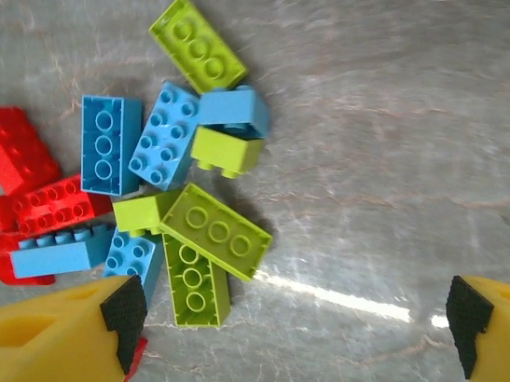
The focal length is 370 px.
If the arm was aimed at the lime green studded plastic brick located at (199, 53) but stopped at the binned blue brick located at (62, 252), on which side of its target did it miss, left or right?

left

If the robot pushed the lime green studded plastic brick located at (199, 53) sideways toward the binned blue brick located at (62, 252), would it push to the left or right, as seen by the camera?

left

